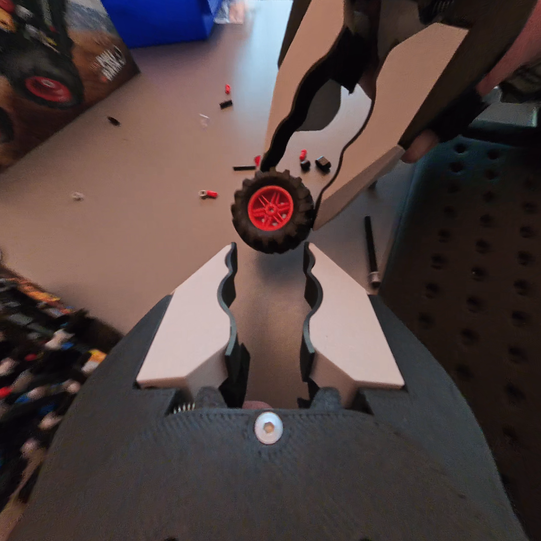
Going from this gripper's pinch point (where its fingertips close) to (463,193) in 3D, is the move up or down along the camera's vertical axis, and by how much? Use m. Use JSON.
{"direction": "up", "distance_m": 0.042}

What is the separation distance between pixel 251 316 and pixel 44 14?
0.385 meters

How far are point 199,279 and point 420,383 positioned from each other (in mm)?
87

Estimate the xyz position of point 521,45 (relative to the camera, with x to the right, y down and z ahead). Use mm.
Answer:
(107, -96, 97)

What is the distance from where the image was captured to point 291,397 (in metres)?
0.153

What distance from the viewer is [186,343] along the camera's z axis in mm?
72

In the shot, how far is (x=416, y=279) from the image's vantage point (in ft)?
0.499

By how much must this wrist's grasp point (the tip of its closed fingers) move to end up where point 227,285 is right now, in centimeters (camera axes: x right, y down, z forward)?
(-2.0, 2.2, -4.9)

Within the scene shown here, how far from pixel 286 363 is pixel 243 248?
100 mm

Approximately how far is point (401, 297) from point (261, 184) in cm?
11.9

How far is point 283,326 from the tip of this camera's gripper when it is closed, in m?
0.062

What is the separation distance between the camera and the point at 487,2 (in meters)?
0.081

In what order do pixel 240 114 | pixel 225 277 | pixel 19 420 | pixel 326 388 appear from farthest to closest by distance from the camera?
1. pixel 240 114
2. pixel 19 420
3. pixel 225 277
4. pixel 326 388

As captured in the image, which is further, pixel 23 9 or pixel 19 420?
pixel 23 9

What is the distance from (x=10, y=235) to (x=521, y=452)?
0.442 metres

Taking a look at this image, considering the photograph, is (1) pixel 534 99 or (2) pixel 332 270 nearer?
(2) pixel 332 270

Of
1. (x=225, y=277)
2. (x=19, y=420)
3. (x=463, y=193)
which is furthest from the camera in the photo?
(x=463, y=193)

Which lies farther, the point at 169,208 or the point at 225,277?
the point at 169,208

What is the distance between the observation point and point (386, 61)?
0.334ft

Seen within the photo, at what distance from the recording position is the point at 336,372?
0.065m

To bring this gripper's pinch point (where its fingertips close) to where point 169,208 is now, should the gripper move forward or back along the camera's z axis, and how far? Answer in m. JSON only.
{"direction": "forward", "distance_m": 0.077}

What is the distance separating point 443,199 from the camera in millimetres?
171

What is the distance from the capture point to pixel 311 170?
22.3 cm

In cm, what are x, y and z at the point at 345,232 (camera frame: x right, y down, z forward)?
(6.4, -3.2, 19.3)

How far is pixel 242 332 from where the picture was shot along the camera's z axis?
17.3cm

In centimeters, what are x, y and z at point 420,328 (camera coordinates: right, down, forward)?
(9.3, 3.6, 14.0)

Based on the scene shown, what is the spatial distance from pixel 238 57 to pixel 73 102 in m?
0.226
